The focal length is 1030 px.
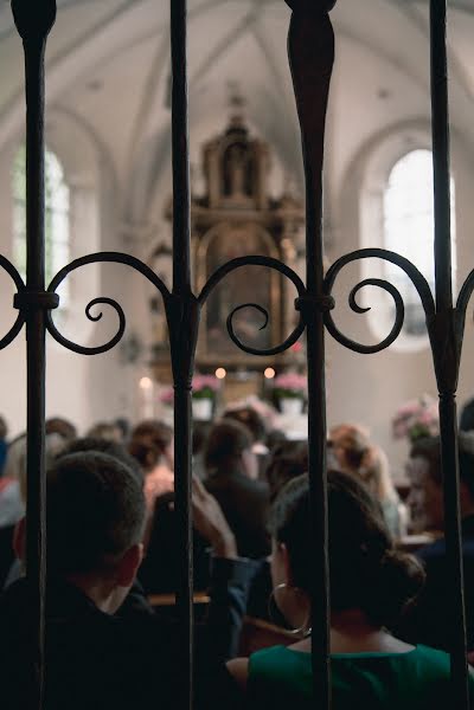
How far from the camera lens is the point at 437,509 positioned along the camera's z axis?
312 cm

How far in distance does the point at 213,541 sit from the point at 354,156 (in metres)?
14.1

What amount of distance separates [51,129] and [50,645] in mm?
14544

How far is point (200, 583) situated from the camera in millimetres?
3932

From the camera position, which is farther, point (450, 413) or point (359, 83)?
point (359, 83)

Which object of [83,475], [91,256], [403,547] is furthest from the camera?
[403,547]

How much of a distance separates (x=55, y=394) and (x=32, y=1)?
13646 mm

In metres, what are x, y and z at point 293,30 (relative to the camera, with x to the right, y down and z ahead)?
(0.08, -0.46, 1.46)

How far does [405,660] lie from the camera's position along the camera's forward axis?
68.3 inches

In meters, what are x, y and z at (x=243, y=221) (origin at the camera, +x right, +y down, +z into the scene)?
(0.10, -1.98, 15.30)

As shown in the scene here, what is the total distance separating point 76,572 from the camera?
5.81 ft

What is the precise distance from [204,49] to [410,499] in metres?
13.3

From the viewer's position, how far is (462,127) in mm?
14641

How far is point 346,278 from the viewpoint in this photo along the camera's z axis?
14859mm

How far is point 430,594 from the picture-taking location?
2699 mm

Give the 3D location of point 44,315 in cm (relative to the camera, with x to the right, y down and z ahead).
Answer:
(-26, -5, 139)

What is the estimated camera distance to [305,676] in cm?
170

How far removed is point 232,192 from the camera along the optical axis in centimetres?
1528

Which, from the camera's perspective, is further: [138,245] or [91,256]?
[138,245]

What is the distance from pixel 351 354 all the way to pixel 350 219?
2.14m

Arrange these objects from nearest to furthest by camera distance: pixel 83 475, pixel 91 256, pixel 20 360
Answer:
pixel 91 256 < pixel 83 475 < pixel 20 360

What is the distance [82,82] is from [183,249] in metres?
14.4

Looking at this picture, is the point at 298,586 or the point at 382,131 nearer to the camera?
the point at 298,586
